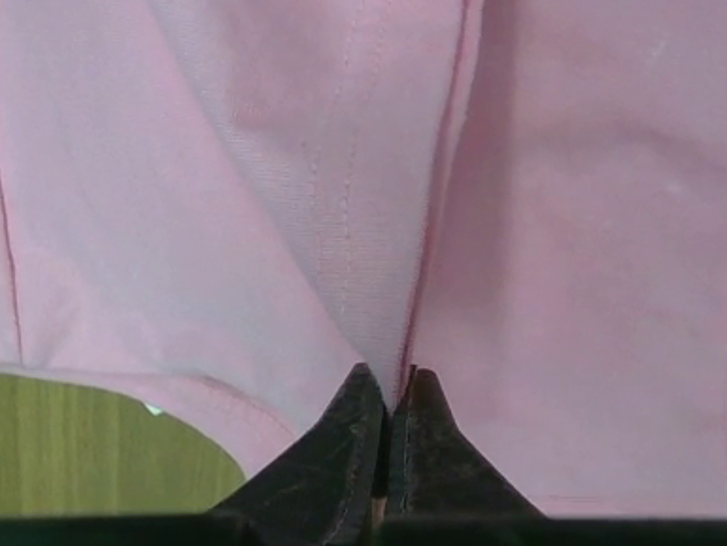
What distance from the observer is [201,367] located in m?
0.24

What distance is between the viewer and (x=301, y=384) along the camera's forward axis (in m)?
0.23

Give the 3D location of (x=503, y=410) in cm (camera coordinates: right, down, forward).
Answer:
(4.4, 4.3, 22.6)

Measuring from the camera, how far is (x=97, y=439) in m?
0.28

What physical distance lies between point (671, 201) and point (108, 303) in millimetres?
177

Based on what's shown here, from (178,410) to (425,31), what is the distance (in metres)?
0.16

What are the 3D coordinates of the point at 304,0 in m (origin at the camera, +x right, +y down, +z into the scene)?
(-0.014, -0.065, 0.180)

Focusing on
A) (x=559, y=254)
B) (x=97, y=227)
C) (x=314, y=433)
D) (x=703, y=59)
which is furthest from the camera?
(x=97, y=227)

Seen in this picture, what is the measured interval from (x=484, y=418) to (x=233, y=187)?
0.10m

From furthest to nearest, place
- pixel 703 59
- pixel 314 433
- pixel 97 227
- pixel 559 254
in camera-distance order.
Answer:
pixel 97 227
pixel 559 254
pixel 703 59
pixel 314 433

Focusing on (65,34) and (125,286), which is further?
(125,286)

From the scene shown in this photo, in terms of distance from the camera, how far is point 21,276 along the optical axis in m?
0.26

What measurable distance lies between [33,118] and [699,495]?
0.769ft

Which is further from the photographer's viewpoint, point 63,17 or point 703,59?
point 63,17

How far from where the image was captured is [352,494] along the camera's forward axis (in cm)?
8.1

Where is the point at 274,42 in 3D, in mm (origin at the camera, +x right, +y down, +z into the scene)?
(-21, -56, 184)

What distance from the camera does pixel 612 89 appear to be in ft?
0.62

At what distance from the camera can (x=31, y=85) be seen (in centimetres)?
23.2

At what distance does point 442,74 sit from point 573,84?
0.05 m

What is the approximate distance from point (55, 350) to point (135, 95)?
99mm

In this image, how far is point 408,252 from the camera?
0.16m

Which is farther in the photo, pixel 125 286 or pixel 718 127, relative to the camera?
pixel 125 286

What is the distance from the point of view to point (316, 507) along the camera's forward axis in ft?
0.25
